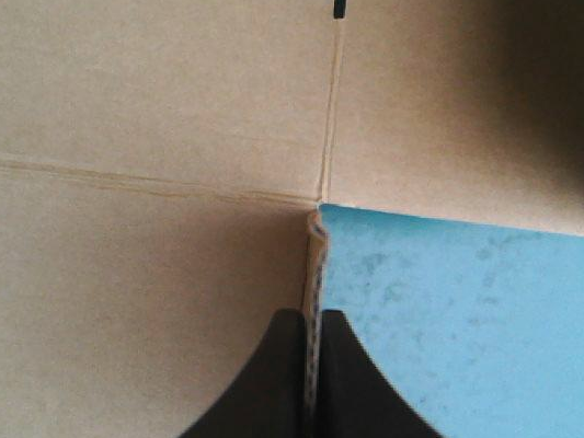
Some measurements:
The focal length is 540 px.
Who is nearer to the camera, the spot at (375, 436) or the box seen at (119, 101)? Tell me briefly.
Looks like the spot at (375, 436).

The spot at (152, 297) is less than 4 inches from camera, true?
No

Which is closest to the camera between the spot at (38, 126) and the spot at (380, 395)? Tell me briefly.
The spot at (380, 395) is closer to the camera.

